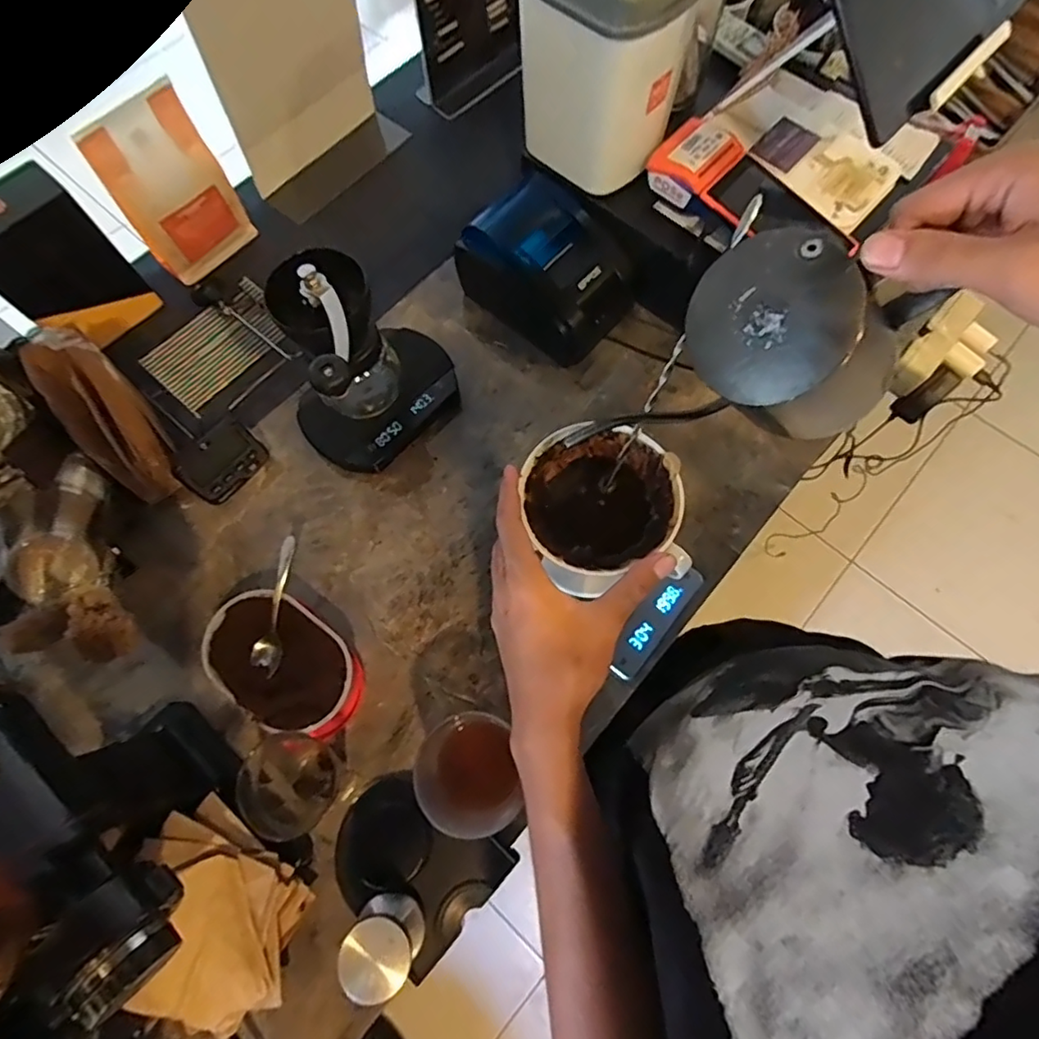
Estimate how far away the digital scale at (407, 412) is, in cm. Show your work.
Opposite edges: (318, 453), (444, 349)
True size across the view: about 18.5 cm
Size in the image = sqrt((444 - 318)^2 + (453 - 349)^2) = 163 px
Focal length: about 580 px
Depth = focal length * true size / size in the image = 580 * 18.5 / 163 = 65.8 cm
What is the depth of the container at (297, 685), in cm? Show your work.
Opposite edges: (217, 609), (347, 723)
True size across the view: about 16.6 cm
Size in the image = sqrt((347 - 217)^2 + (723 - 609)^2) = 173 px
Depth = focal length * true size / size in the image = 580 * 16.6 / 173 = 55.7 cm
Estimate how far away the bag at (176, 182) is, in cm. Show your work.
Opposite edges: (114, 107), (221, 265)
True size across the view: about 21.8 cm
Size in the image = sqrt((221 - 114)^2 + (265 - 107)^2) = 191 px
Depth = focal length * true size / size in the image = 580 * 21.8 / 191 = 66.2 cm
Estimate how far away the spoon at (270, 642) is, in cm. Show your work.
Opposite edges: (294, 536), (255, 668)
True size across the view: about 13.2 cm
Size in the image = sqrt((294 - 255)^2 + (668 - 536)^2) = 138 px
Depth = focal length * true size / size in the image = 580 * 13.2 / 138 = 55.5 cm
